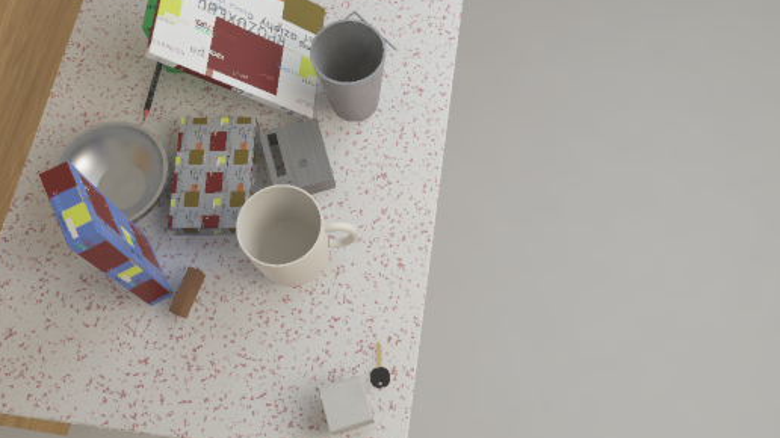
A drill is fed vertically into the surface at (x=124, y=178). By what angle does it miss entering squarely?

0°

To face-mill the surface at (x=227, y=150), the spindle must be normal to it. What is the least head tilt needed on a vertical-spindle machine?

0°

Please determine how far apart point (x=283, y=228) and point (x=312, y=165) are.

8.1 cm

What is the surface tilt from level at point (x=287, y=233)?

0°

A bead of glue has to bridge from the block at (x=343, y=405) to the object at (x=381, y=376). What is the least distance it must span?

0.7 cm

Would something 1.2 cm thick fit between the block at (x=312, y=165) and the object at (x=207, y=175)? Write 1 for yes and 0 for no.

0

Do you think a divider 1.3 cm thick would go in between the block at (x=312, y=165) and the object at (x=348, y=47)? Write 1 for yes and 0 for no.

1

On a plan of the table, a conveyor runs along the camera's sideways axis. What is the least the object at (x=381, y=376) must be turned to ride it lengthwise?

87°

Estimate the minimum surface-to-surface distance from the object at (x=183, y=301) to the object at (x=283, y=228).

5.9 cm

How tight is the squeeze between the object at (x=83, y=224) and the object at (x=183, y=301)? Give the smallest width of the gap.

1.1 cm

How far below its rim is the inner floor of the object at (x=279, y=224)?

9.3 cm

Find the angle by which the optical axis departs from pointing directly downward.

20°

